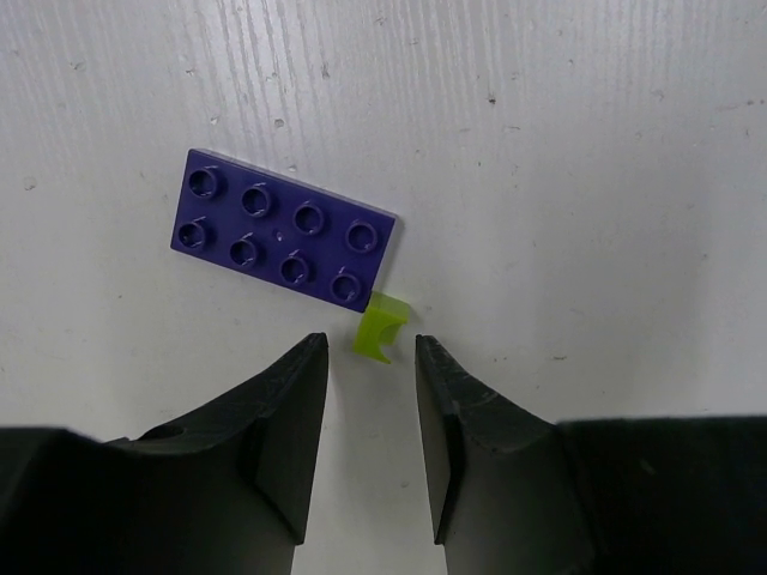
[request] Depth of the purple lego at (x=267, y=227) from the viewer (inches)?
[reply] I'd say 5.5 in.
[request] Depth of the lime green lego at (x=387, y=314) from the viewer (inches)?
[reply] I'd say 5.6 in.
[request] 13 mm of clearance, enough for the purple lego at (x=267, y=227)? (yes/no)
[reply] No.
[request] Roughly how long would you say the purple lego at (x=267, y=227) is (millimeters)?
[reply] Looks like 62 mm.
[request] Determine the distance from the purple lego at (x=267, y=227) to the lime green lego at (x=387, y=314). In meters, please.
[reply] Around 0.044 m.
